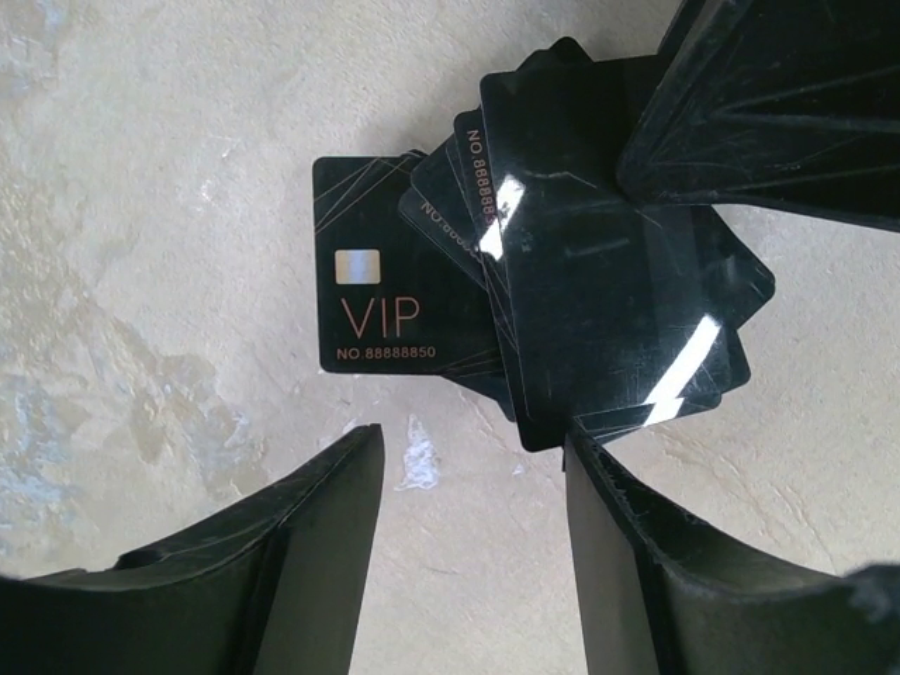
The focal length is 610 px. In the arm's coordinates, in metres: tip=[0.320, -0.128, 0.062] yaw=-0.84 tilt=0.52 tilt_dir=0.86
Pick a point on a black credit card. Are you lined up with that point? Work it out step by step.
Black credit card: at (401, 305)
Going straight down, the gripper lands at: (490, 365)
Gap right in the picture ≈ -0.021 m
Gap up in the picture ≈ 0.029 m
Picture right, in the arm's axes = (cos(yaw), sin(yaw)) = (cos(-0.84), sin(-0.84)) = (0.667, -0.745)
Picture up, in the arm's axes = (-sin(yaw), cos(yaw)) = (0.745, 0.667)
Move = gap right × picture right + gap up × picture up = -0.021 × (0.667, -0.745) + 0.029 × (0.745, 0.667) = (0.008, 0.035) m
Target = tip + move = (0.320, -0.128) + (0.008, 0.035) = (0.328, -0.093) m
Distance to move = √(0.008² + 0.035²) = 0.036 m
Lined up (within 0.02 m)? 0.036 ≥ 0.02, so no
